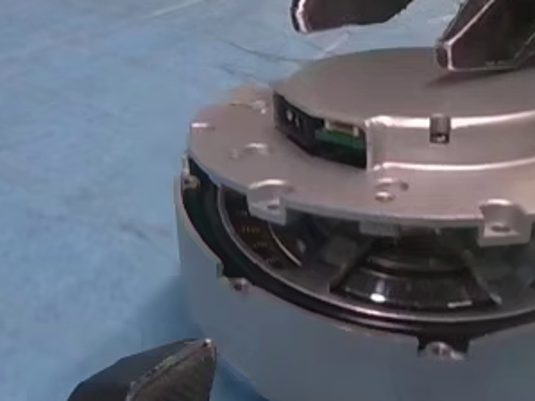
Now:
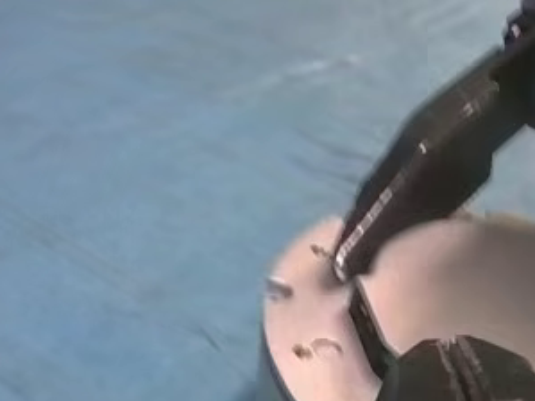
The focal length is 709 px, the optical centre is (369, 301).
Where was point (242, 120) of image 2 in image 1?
[167, 36]
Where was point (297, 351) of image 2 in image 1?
moved
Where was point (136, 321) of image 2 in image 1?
[63, 223]
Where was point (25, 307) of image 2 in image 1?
out of view
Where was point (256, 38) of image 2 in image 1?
out of view
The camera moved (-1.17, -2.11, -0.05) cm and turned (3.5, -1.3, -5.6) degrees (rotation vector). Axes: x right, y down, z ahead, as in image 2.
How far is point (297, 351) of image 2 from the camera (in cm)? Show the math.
Match in image 1: it moved, so can't triangulate
Estimated depth ≈ 13.0 cm
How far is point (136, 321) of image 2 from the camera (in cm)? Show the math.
Match in image 1: (63, 223)
Lens distortion: small
With the camera's turn undone = (63, 223) rotated by (-3.5, 1.3, 5.6) degrees = (90, 239)
Shift in y = 239 - 321 = -82 px
Pixels from centre = 239 - 301 = -62 px
Depth = (focal length * move down - pixels from centre * move ahead) / shift = (709 * (-2.11) - (-62) * (-0.05)) / (-82) = (-1495.99 - 3.1) / (-82) = -1499.09 / (-82) = 18.3 cm
